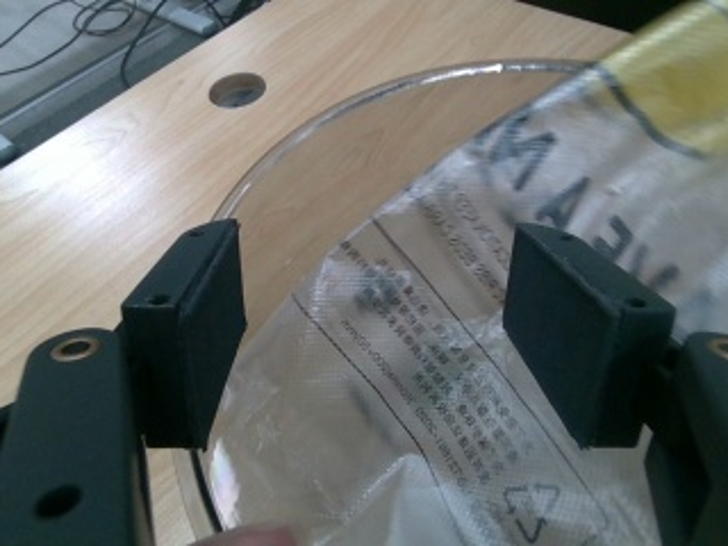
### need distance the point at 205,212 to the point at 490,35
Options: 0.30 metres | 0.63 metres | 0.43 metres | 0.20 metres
0.30 metres

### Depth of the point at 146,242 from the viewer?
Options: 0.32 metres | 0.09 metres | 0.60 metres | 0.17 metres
0.32 metres

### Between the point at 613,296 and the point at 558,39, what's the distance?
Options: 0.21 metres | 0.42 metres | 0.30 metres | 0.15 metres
0.42 metres

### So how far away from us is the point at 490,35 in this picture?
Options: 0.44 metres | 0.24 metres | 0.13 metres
0.44 metres

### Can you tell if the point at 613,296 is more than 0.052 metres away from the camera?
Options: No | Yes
Yes

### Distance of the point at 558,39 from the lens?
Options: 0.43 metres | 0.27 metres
0.43 metres

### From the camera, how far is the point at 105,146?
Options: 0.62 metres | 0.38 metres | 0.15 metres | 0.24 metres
0.38 metres

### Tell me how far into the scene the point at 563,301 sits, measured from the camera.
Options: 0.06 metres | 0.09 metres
0.09 metres

